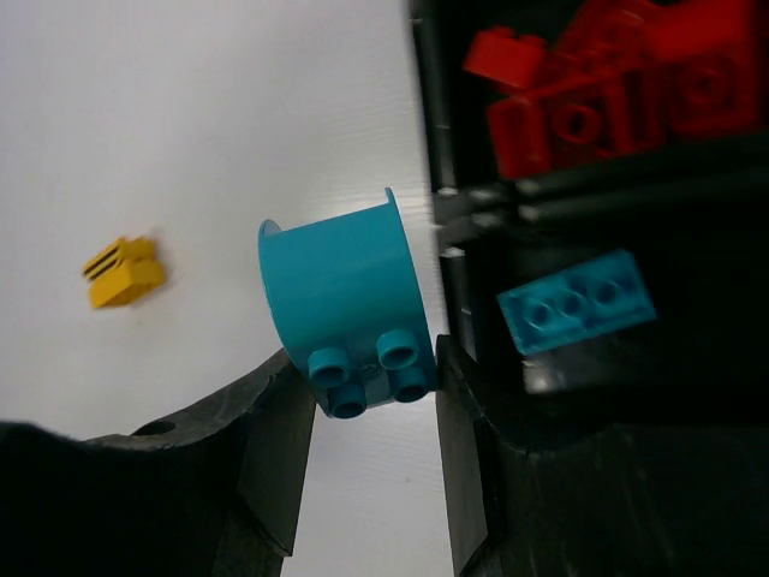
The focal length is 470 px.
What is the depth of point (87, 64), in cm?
43.1
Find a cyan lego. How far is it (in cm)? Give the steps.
Pixel: (596, 297)
Edge pixels: (510, 330), (642, 282)
Span in the image = √((642 - 510)² + (330 - 282)²) = 140 px
Actual span ≈ 6.4 cm
Depth = focal length × actual span / span in the image = 470 × 6.4 / 140 = 21.5 cm
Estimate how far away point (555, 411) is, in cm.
25.2
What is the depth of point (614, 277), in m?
0.217
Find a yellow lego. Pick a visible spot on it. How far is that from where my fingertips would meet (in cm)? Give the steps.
Where the fingertips would meet: pixel (377, 345), depth ≈ 14.9 cm
Yellow lego: pixel (124, 271), depth ≈ 37.8 cm
Forward = object depth - fingertip depth = 37.8 - 14.9 = 22.9 cm
Right of the fingertips ≈ -21.2 cm
Down from the fingertips ≈ -3.1 cm
Straight-line distance = √(forward² + right² + down²) = √(22.9² + (-21.2)² + (-3.1)²) = 31.4 cm
